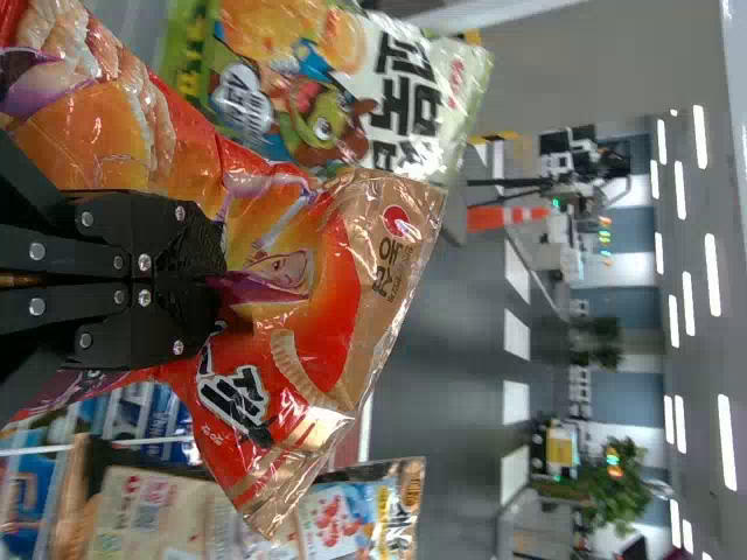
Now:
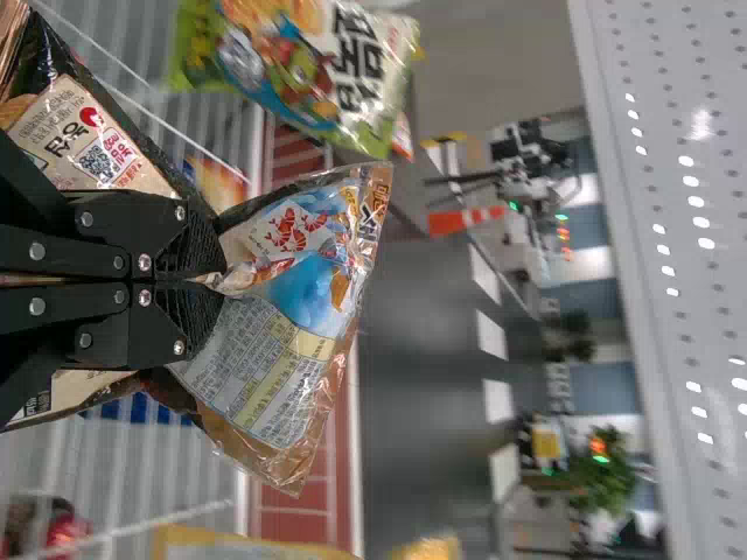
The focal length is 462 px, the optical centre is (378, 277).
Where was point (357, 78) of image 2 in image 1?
[403, 135]
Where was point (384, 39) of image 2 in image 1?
[445, 78]
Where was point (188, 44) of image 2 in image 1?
[175, 79]
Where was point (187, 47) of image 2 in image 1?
[172, 83]
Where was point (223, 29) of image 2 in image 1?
[222, 65]
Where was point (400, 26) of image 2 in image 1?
[469, 60]
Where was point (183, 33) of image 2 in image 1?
[172, 59]
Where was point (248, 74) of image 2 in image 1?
[250, 124]
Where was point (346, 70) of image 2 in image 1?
[388, 123]
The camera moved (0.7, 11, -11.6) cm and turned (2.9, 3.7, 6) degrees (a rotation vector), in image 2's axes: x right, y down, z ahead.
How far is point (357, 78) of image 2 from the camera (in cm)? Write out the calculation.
In image 1: (403, 135)
Lens distortion: small
Corrected for the turn = (403, 135) rotated by (-2.9, -3.7, -6) degrees = (360, 160)
Disparity in y = 160 - 78 = 82 px
Pixels from centre = 160 - 277 = -117 px
Depth = (focal length · move down - pixels from centre · move ahead) / disparity = (462 · 11 - (-117) · (-11.6)) / 82 = (5082 - 1357.2) / 82 = 3724.8 / 82 = 45.4 cm
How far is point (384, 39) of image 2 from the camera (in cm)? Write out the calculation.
In image 1: (445, 78)
Lens distortion: small
Corrected for the turn = (445, 78) rotated by (-2.9, -3.7, -6) degrees = (394, 102)
Disparity in y = 102 - 39 = 63 px
Pixels from centre = 102 - 277 = -175 px
Depth = (focal length · move down - pixels from centre · move ahead) / disparity = (462 · 11 - (-175) · (-11.6)) / 63 = (5082 - 2030) / 63 = 3052 / 63 = 48.4 cm
